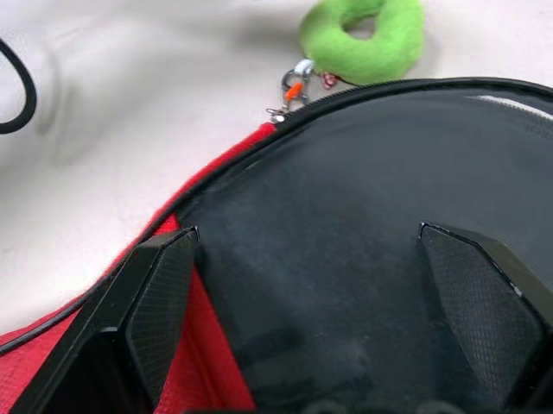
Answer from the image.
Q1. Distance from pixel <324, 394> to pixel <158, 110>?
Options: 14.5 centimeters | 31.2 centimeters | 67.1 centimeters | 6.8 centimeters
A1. 14.5 centimeters

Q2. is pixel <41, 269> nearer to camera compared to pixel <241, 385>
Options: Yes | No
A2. No

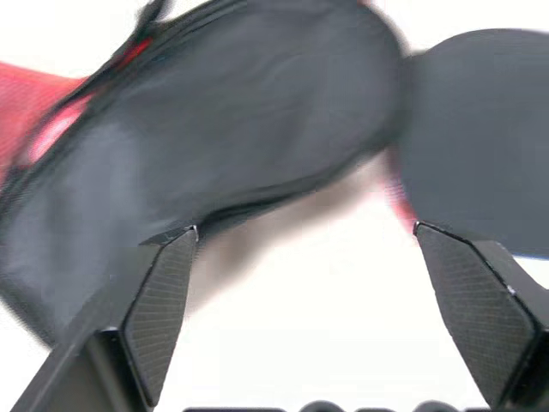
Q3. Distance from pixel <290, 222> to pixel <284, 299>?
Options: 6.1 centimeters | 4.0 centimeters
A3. 4.0 centimeters

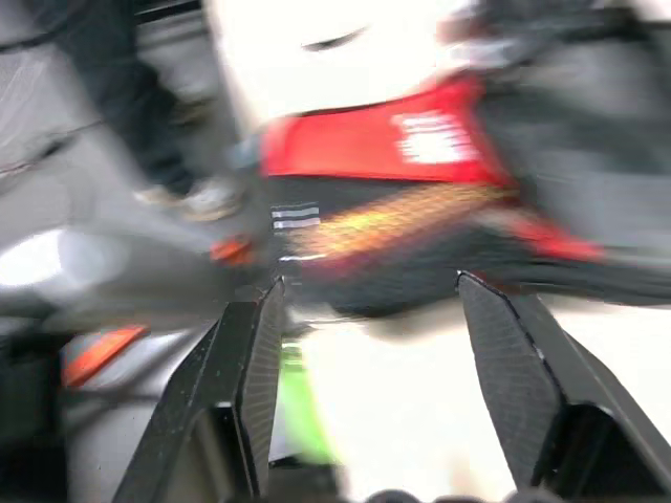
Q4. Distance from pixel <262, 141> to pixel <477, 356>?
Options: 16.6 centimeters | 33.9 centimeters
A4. 16.6 centimeters

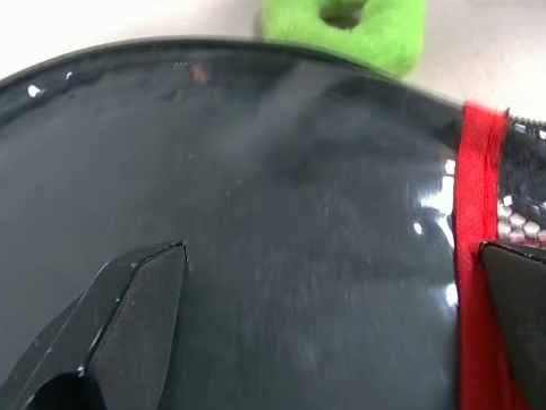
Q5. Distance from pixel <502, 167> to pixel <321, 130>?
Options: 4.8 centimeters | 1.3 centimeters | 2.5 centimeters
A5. 4.8 centimeters

